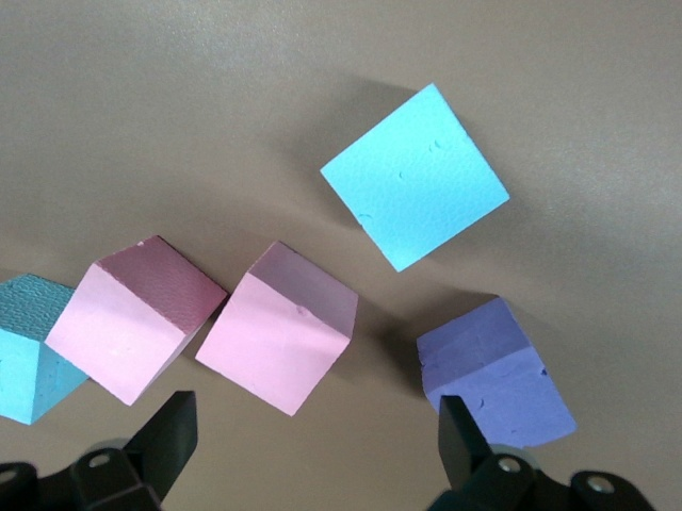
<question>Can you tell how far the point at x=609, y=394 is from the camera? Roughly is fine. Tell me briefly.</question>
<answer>Around 270mm.</answer>
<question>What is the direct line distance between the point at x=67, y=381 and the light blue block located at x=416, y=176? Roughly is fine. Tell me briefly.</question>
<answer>Roughly 259mm in a straight line.</answer>
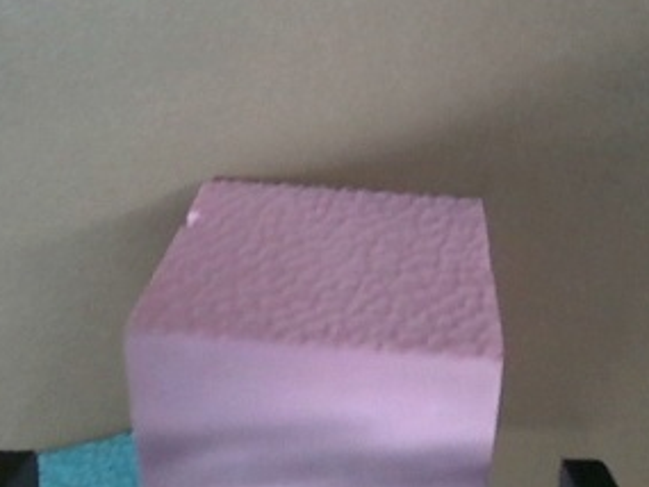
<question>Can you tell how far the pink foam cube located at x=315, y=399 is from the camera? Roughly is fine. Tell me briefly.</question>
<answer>Around 143mm.</answer>
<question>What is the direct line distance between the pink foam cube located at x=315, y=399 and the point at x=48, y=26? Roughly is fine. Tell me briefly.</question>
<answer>Roughly 95mm in a straight line.</answer>
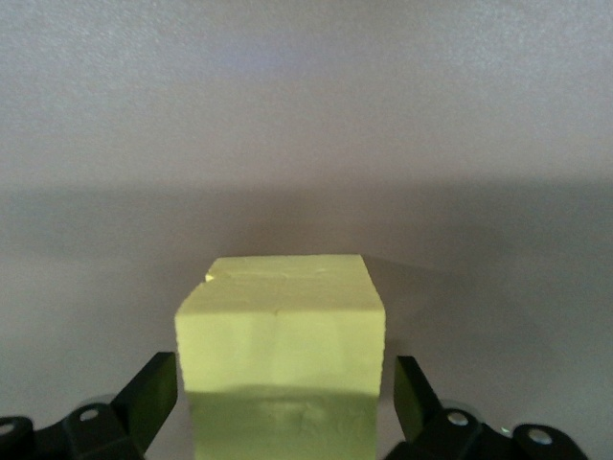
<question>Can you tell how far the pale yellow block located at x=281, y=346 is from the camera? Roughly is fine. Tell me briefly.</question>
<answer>Around 108mm.</answer>
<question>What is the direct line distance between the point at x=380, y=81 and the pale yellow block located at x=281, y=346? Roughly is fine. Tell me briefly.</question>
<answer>Roughly 102mm in a straight line.</answer>
